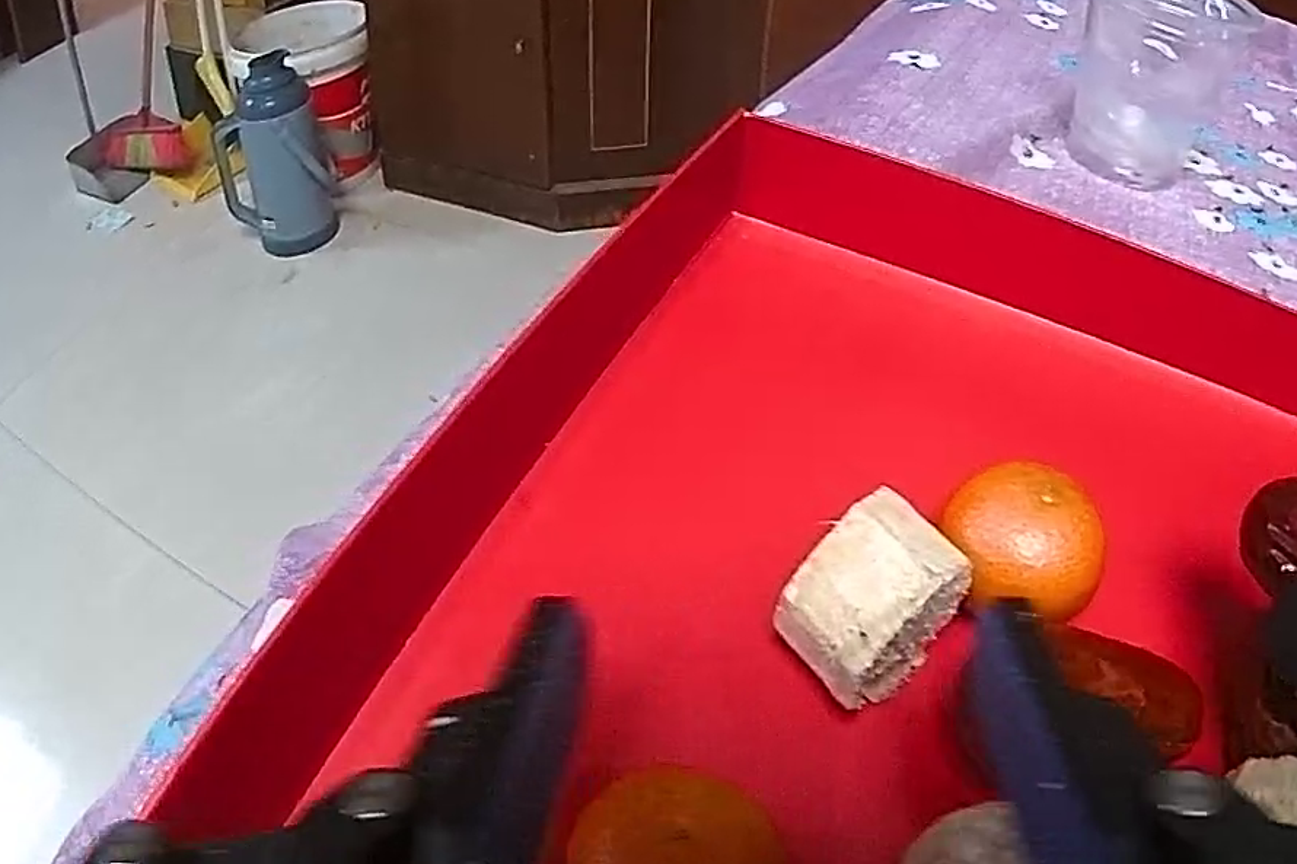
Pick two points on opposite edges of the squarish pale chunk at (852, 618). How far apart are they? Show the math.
Physical span ≈ 3.2 cm
Endpoints: (807, 667), (938, 528)
Apparent span = √((938 − 807)² + (667 − 528)²) = 191 px
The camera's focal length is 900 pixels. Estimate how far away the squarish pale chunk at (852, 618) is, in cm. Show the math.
Distance = focal length × physical span / apparent span = 900 × 3.2 / 191 = 15.1 cm
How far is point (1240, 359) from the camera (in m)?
0.23
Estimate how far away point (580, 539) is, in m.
0.17
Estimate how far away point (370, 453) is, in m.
1.17
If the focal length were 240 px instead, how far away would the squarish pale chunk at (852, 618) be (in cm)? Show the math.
Distance = focal length × physical span / apparent span = 240 × 3.2 / 191 = 4.0 cm
